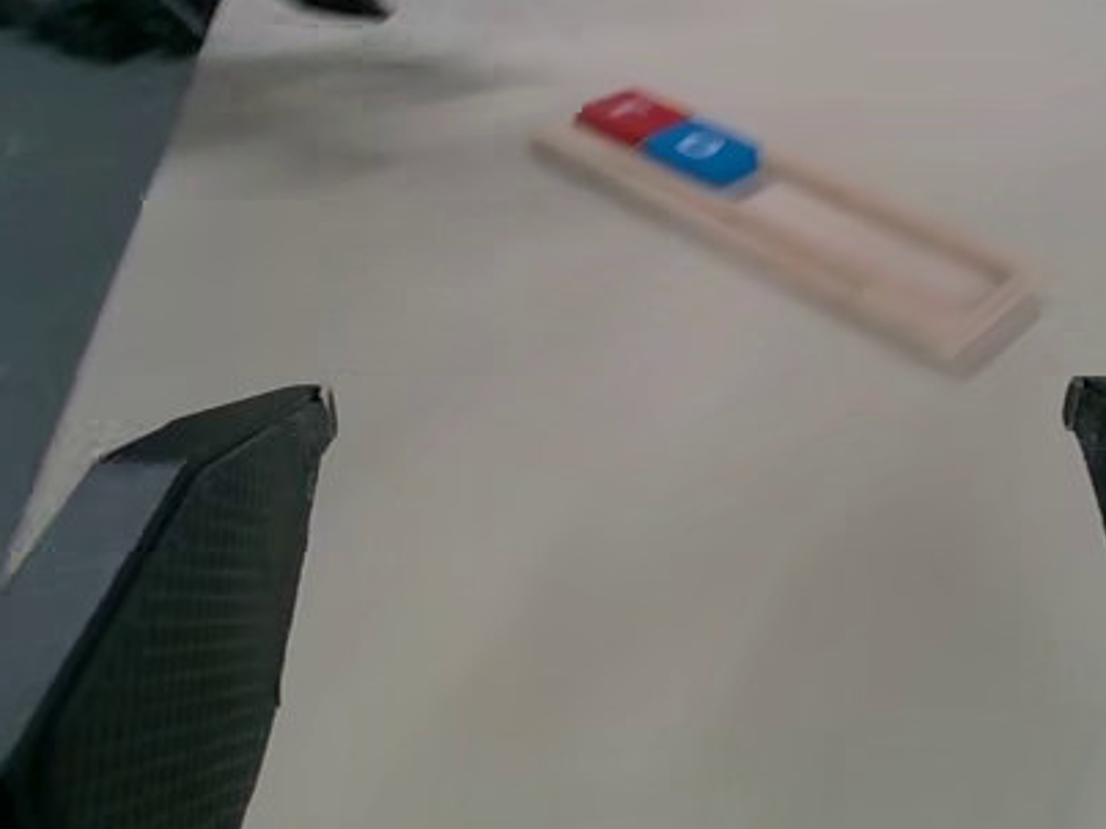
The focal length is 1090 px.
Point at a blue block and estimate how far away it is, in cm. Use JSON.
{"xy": [703, 152], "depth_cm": 37.0}
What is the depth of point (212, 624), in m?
0.074
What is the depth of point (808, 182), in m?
0.370
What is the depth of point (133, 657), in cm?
6.3
